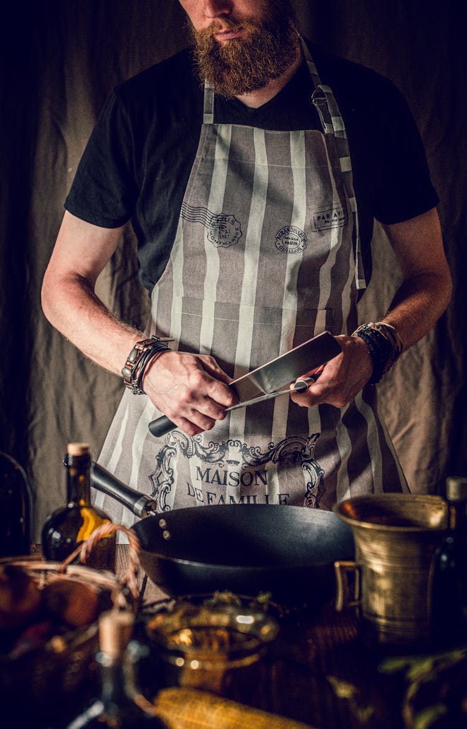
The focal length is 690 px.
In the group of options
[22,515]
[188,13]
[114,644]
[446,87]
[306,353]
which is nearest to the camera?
[114,644]

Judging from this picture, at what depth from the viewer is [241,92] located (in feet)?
5.01

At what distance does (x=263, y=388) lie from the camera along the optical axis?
1.27 m

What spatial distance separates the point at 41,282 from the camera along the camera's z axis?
7.18 feet

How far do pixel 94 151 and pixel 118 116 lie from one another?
10cm

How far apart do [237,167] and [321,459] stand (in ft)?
2.17

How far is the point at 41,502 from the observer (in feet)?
7.45

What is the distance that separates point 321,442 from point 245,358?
0.80 ft

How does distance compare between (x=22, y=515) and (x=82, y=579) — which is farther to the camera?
(x=22, y=515)

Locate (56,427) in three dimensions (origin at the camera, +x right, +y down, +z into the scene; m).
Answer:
(-0.57, 0.20, 2.24)

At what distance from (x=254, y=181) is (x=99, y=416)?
1035 millimetres

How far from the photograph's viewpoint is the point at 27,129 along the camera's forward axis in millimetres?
2156

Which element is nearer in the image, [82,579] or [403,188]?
[82,579]

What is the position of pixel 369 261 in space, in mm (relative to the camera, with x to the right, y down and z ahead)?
(323, -245, 1634)

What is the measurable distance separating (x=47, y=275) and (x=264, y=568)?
1034mm

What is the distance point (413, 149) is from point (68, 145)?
1.11 metres

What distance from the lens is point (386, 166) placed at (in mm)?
1594

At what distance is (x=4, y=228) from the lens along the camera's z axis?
2.16 metres

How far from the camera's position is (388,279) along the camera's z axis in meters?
2.15

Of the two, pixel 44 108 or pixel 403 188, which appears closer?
pixel 403 188

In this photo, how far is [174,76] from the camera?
1.58m

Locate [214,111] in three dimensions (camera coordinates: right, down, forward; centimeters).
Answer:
(-4, -57, 154)

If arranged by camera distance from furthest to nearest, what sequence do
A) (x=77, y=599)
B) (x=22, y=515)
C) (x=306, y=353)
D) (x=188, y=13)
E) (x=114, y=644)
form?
(x=188, y=13)
(x=306, y=353)
(x=22, y=515)
(x=77, y=599)
(x=114, y=644)
